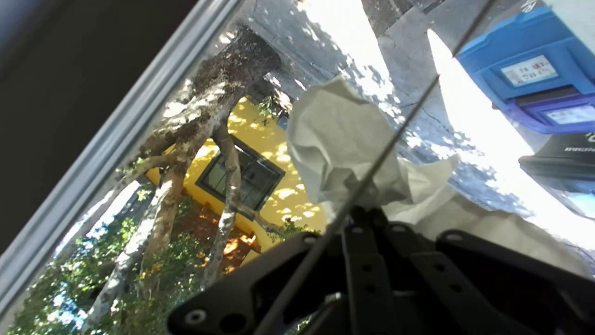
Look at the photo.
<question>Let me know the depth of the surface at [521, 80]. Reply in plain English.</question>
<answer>From the viewpoint of this photo, the surface at [521, 80] is 133.6 centimeters away.</answer>
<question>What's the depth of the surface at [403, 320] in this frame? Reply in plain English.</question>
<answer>The surface at [403, 320] lies at roughly 8.3 centimeters from the camera.</answer>
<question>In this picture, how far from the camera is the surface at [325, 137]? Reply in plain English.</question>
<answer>The estimated depth of the surface at [325, 137] from the camera is 14.7 centimeters.</answer>
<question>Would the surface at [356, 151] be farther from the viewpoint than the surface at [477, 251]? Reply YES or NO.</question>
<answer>YES</answer>
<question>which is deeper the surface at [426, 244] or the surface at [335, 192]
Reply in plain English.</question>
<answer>Between the surface at [426, 244] and the surface at [335, 192], the object deeper in the scene is the surface at [335, 192].</answer>
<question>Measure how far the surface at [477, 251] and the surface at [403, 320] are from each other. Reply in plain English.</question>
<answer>Straight-line distance, the surface at [477, 251] to the surface at [403, 320]: 4.5 centimeters.</answer>
